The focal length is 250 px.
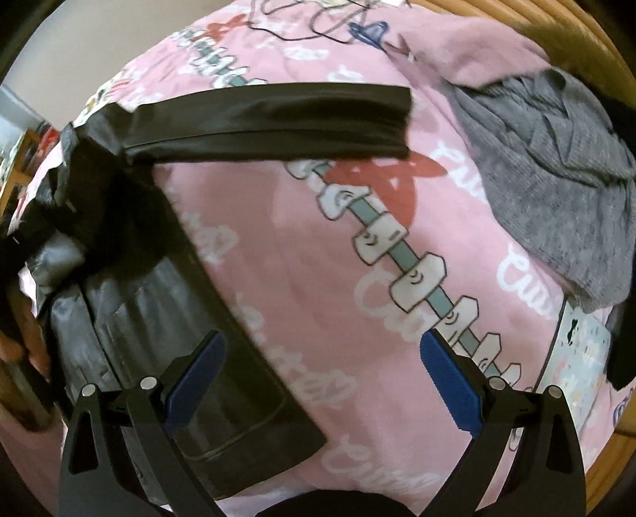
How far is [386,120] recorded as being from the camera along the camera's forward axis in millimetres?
265

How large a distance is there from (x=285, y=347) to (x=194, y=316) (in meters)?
0.11

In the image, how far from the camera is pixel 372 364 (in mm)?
237

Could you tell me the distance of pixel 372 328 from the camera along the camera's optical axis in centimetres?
24.4

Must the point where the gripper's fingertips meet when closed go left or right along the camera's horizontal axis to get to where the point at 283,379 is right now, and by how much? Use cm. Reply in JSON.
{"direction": "left", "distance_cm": 3.8}

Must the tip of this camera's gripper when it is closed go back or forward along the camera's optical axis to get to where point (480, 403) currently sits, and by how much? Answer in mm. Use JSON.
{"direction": "back", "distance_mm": 69}

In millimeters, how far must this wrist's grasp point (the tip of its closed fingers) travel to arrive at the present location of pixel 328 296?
123

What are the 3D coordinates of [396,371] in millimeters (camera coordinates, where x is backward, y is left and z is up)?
(-235, -81, -113)

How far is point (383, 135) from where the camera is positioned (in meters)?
0.27

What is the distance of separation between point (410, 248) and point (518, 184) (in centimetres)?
17.0

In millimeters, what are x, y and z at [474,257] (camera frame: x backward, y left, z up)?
(-254, -186, 8)

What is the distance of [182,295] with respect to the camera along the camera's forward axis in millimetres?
248

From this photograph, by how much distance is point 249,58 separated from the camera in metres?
0.33

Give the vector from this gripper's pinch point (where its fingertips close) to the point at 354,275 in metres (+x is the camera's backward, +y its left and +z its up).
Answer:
(-0.125, -0.036, 0.024)

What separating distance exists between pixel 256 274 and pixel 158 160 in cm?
23.5

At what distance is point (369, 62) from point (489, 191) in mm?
281

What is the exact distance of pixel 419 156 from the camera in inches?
10.86

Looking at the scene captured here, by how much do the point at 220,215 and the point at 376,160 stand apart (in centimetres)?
19.7

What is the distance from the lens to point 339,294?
25.2 cm

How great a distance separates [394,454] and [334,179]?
330 mm

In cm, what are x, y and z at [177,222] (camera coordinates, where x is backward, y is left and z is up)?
(-27.1, 17.8, 5.2)

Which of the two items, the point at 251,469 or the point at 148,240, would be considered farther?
the point at 148,240

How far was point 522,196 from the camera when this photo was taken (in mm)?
221
